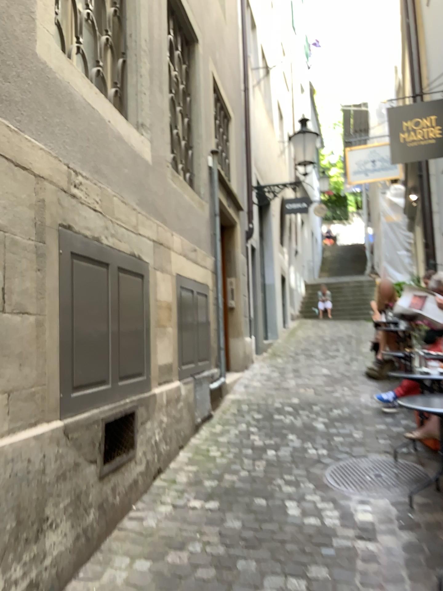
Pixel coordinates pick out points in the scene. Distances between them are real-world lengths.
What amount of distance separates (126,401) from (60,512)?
84 centimetres

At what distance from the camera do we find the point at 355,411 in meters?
4.93

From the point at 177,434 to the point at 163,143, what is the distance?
7.50ft

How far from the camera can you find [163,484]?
3191 mm

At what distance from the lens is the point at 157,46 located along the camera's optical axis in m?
3.95

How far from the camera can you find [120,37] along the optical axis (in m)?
3.56

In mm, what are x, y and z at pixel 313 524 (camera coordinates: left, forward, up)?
(-487, 2654, -1227)

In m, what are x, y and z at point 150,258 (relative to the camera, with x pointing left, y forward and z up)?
(0.50, 3.45, 0.24)

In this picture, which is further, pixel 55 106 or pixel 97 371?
pixel 97 371

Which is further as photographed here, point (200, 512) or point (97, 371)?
point (200, 512)

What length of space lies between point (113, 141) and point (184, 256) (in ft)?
5.04

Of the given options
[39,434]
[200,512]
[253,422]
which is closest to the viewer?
[39,434]

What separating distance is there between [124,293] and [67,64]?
125 centimetres

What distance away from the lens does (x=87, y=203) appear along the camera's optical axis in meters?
2.59

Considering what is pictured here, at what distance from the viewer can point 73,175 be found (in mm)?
2461

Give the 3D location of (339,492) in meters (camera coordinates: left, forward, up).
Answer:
(-0.72, 3.08, -1.22)

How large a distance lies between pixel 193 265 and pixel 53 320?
255cm

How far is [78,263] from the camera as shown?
245cm

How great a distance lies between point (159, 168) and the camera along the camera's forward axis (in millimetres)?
3836

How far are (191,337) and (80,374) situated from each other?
2.07 metres

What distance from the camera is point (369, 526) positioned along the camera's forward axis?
103 inches

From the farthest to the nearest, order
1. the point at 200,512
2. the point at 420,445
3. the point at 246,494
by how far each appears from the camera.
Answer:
the point at 420,445 → the point at 246,494 → the point at 200,512

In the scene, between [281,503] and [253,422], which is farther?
[253,422]
